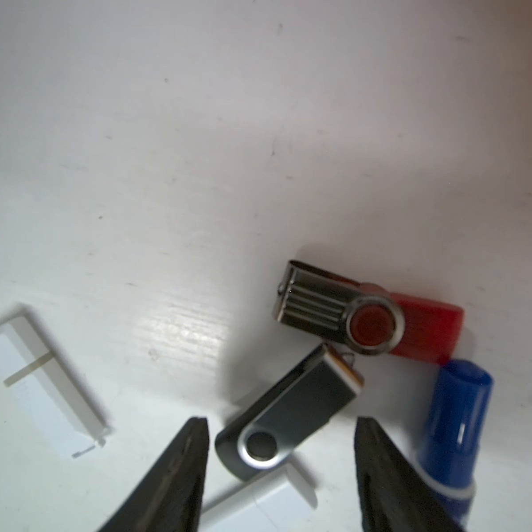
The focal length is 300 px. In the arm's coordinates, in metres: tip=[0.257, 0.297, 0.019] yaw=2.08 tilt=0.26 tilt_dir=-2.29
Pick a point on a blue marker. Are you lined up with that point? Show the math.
Blue marker: pixel (448, 447)
Spot straight below the gripper: (275, 421)
Gap right in the picture ≈ 0.055 m
Gap up in the picture ≈ -0.002 m
Picture right, in the arm's axes = (cos(yaw), sin(yaw)) = (cos(2.08), sin(2.08)) = (-0.487, 0.873)
Picture up, in the arm's axes = (-sin(yaw), cos(yaw)) = (-0.873, -0.487)
Move = gap right × picture right + gap up × picture up = 0.055 × (-0.487, 0.873) + (-0.002) × (-0.873, -0.487) = (-0.025, 0.049) m
New position = tip + move = (0.257, 0.297) + (-0.025, 0.049) = (0.232, 0.346) m
Length of the move = √((-0.025)² + 0.049²) = 0.055 m
Lined up (within 0.02 m)? 0.055 ≥ 0.02, so no
